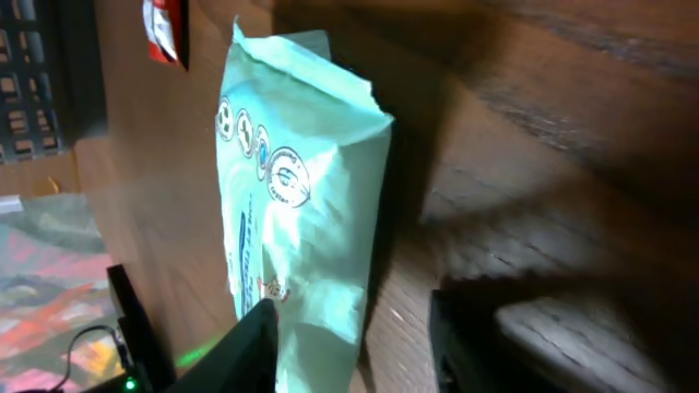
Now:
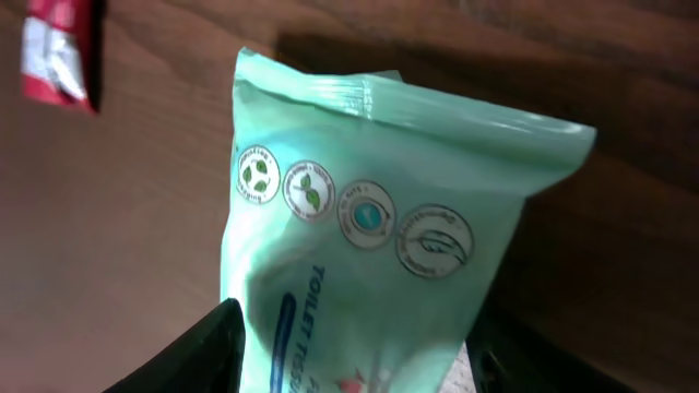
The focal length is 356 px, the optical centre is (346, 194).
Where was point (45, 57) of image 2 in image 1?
[152, 28]
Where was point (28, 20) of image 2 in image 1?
[144, 1]
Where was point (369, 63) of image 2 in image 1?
[325, 22]
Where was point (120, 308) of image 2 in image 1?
[201, 219]
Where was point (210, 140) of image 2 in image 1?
hidden
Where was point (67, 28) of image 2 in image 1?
[161, 6]
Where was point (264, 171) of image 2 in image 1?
[227, 116]
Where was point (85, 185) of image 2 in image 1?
[183, 124]
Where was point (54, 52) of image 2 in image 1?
[156, 25]
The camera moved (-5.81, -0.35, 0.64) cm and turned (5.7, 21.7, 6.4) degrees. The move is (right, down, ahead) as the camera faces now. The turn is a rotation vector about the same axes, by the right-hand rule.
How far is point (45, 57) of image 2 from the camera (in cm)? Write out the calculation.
Match in image 1: (152, 28)
Lens distortion: small
Corrected for the turn = (152, 28) rotated by (-5.7, -21.7, -6.4) degrees = (-90, 55)
Shift in x = -90 - 45 = -135 px
Pixels from centre = -90 - 346 = -436 px
Depth = (focal length * move right - pixels from centre * move ahead) / shift = (356 * (-5.81) - (-436) * 0.64) / (-135) = (-2068.36 - (-279.04)) / (-135) = -1789.32 / (-135) = 13.3 cm
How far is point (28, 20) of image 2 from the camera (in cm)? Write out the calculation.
Match in image 1: (144, 1)
Lens distortion: small
Corrected for the turn = (144, 1) rotated by (-5.7, -21.7, -6.4) degrees = (-106, 20)
Shift in x = -106 - 28 = -134 px
Pixels from centre = -106 - 346 = -452 px
Depth = (focal length * move right - pixels from centre * move ahead) / shift = (356 * (-5.81) - (-452) * 0.64) / (-134) = (-2068.36 - (-289.28)) / (-134) = -1779.08 / (-134) = 13.3 cm
